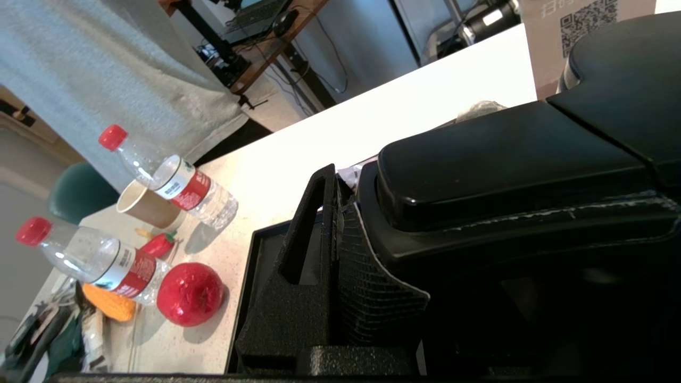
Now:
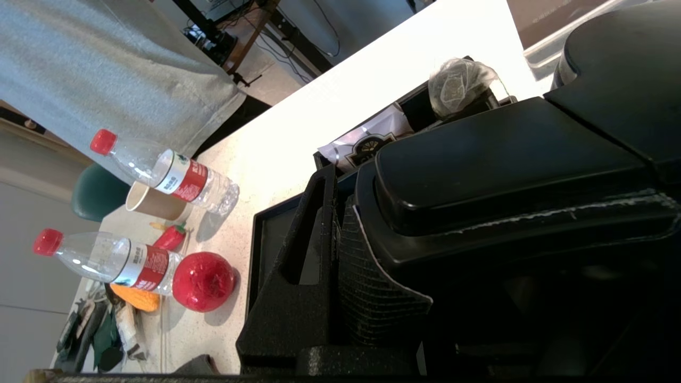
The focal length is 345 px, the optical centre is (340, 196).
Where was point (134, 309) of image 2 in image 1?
[104, 317]
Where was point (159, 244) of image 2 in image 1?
[146, 251]
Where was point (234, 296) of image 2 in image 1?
[221, 313]
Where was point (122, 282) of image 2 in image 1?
[103, 284]
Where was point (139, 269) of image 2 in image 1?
[124, 272]
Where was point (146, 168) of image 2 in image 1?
[150, 170]
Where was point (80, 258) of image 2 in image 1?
[64, 252]
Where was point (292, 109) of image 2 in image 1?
[303, 134]
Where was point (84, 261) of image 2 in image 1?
[68, 257]
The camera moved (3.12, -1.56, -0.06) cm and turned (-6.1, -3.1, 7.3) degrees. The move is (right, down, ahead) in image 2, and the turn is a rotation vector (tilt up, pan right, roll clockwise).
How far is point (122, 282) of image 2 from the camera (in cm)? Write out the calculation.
In image 1: (103, 284)
Lens distortion: small
Corrected for the turn = (103, 284) rotated by (6.1, 3.1, -7.3) degrees = (145, 270)
Disparity in x = 145 - 122 = 23 px
Pixels from centre = 145 - 340 = -195 px
Depth = (focal length · move right - pixels from centre · move ahead) / disparity = (345 · 3.12 - (-195) · (-0.06)) / 23 = (1076.4 - 11.7) / 23 = 1064.7 / 23 = 46.3 cm
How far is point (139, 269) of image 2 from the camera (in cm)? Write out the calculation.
In image 1: (124, 272)
Lens distortion: small
Corrected for the turn = (124, 272) rotated by (6.1, 3.1, -7.3) degrees = (162, 257)
Disparity in x = 162 - 139 = 23 px
Pixels from centre = 162 - 340 = -178 px
Depth = (focal length · move right - pixels from centre · move ahead) / disparity = (345 · 3.12 - (-178) · (-0.06)) / 23 = (1076.4 - 10.68) / 23 = 1065.72 / 23 = 46.3 cm
